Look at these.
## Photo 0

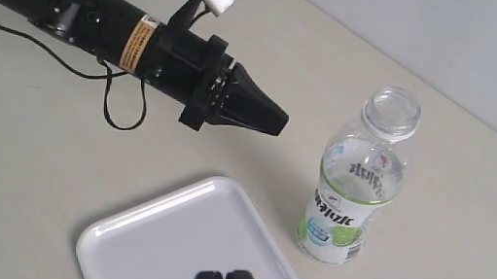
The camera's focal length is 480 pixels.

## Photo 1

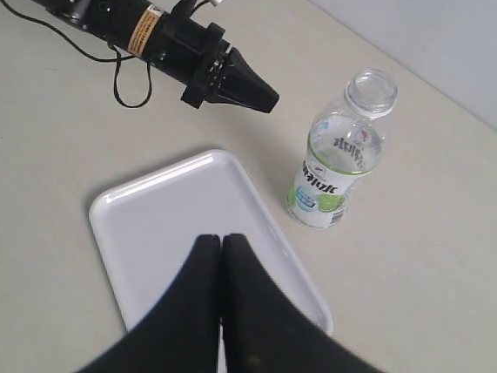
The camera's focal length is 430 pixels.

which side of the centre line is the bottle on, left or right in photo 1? Right
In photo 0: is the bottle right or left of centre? Right
